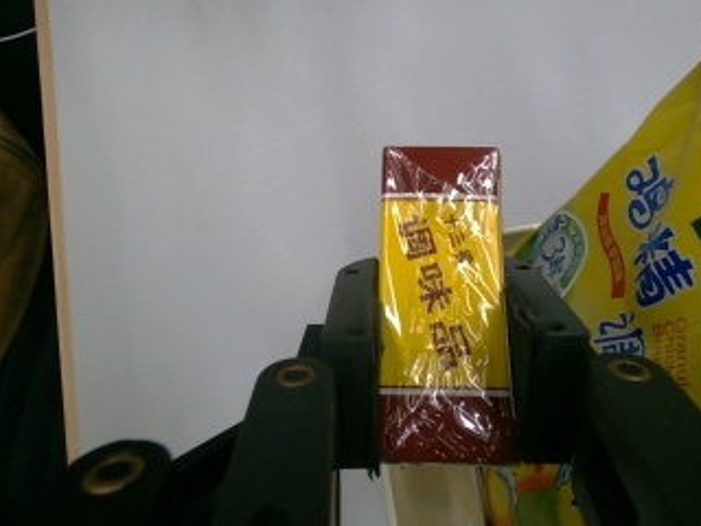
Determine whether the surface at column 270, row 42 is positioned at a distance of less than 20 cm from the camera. No
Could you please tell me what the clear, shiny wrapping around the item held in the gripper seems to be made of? It seems to be made of thin, transparent plastic film.
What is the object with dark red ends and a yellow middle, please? It is a small box of seasoning with Chinese writing on it.
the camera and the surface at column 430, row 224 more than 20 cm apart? No
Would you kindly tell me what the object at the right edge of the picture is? A yellow seasoning pouch
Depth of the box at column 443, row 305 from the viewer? 9.1 cm
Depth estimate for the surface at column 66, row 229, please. 28.2 cm
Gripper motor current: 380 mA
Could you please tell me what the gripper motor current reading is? The gripper motor current is 380 mA.
